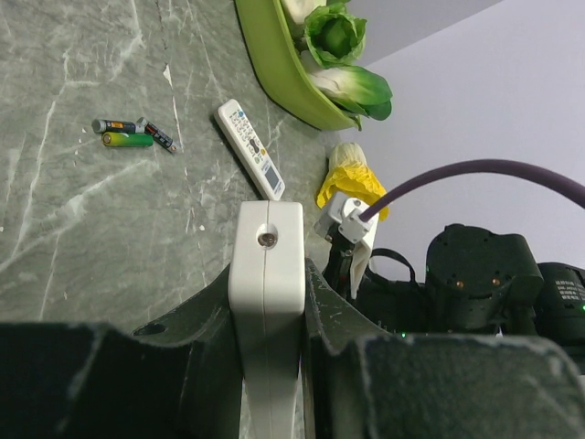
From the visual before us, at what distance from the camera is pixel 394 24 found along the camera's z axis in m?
0.820

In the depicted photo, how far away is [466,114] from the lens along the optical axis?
32.33 inches

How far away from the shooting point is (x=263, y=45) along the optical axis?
527mm

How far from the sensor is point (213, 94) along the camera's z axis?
43.0 centimetres

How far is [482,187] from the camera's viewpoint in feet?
2.604

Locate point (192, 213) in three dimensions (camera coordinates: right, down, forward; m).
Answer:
(-0.092, -0.008, 0.334)

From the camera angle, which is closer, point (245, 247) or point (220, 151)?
point (245, 247)

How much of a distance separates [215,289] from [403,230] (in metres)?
0.810

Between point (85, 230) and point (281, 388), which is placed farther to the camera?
point (85, 230)

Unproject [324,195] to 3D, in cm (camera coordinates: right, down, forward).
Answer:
(6.0, -4.8, 64.5)

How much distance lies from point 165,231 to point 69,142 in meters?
0.096

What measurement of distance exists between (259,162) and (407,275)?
558 mm

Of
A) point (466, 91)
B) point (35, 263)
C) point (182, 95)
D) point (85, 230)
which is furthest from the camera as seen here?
point (466, 91)

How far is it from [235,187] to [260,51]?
0.811 ft

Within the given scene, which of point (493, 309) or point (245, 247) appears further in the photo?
point (493, 309)

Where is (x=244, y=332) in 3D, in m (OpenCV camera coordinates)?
(-0.014, 0.032, 0.103)

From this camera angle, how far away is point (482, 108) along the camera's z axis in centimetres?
80.7

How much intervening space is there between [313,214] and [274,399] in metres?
0.478

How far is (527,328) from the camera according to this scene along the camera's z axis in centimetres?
26.5

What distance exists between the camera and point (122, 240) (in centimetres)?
25.9

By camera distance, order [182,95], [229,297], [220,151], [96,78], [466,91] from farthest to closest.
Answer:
[466,91] > [220,151] > [182,95] > [96,78] > [229,297]

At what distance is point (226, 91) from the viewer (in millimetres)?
459

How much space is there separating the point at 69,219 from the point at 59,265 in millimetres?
32
